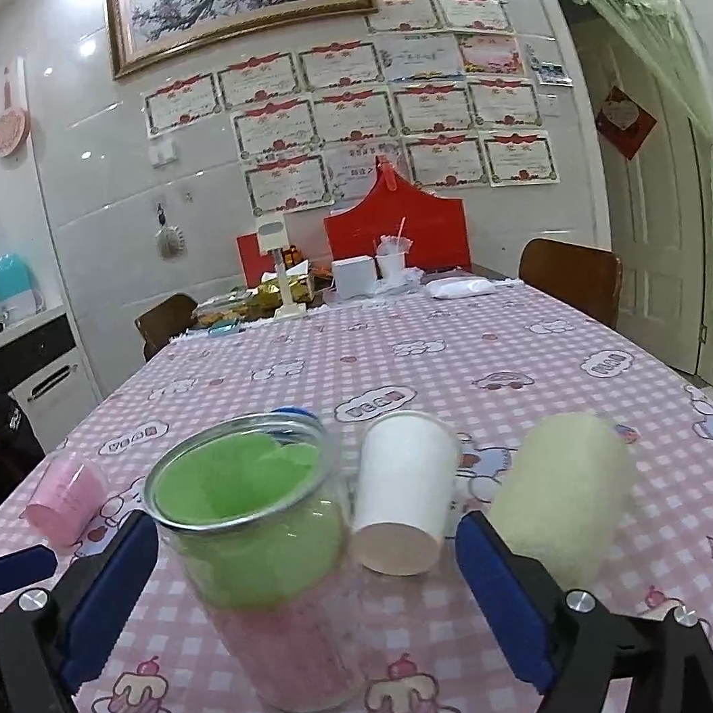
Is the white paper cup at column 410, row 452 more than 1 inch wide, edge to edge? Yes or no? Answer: yes
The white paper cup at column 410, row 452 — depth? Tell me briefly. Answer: The white paper cup at column 410, row 452 sits about 9.7 inches away.
